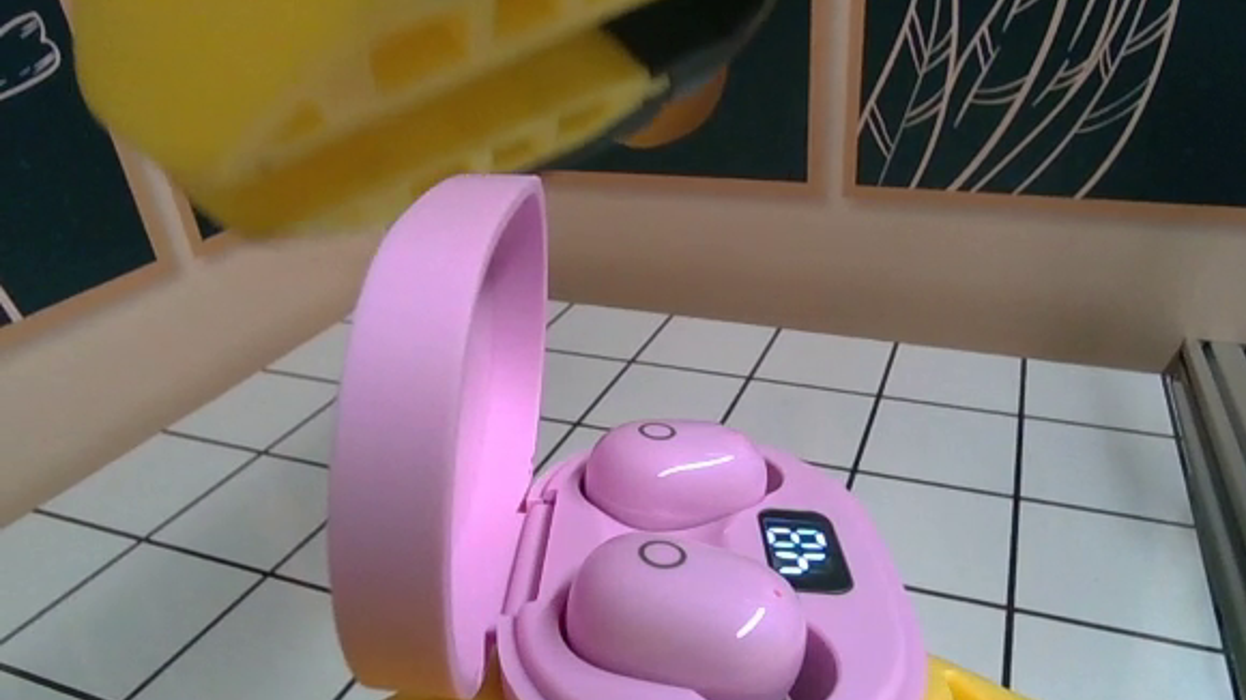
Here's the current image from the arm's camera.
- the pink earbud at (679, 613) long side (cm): 2.0
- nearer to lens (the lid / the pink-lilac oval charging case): lid
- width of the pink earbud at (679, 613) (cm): 1.2
